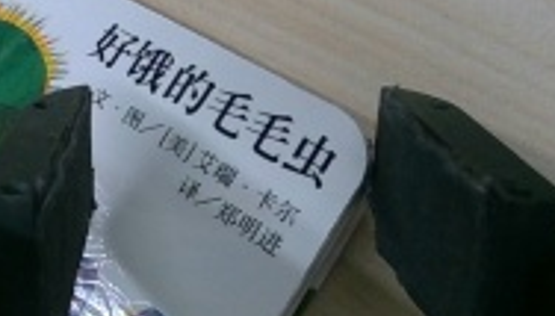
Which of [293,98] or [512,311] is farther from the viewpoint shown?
[293,98]

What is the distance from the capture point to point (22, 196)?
0.07 m

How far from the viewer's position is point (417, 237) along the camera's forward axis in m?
0.09

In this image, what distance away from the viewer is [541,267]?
7.6cm

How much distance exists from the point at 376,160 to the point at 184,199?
0.03 metres

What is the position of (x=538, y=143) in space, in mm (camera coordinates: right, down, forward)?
(45, -3, 121)

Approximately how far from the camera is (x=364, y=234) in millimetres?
105

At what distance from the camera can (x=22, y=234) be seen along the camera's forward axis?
6.9 cm

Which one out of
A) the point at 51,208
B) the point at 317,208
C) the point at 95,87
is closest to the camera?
the point at 51,208

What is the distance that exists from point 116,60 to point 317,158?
5.1 cm

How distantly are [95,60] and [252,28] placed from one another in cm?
3.4

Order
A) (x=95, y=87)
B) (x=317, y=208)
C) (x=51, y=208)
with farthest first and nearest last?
(x=95, y=87) > (x=317, y=208) > (x=51, y=208)

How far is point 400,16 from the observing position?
0.431ft

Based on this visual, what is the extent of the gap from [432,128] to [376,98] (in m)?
0.04

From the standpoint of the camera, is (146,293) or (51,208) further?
(146,293)

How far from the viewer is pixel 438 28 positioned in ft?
0.42

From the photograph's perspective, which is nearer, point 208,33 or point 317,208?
point 317,208

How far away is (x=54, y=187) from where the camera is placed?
0.07 metres

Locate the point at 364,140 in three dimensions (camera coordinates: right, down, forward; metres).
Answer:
(0.013, -0.003, 0.100)

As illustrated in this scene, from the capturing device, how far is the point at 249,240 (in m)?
0.10

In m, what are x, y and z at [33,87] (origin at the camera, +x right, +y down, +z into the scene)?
(-0.051, -0.015, 0.127)

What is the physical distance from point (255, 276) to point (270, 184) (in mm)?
14

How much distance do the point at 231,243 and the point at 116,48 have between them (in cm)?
5.3
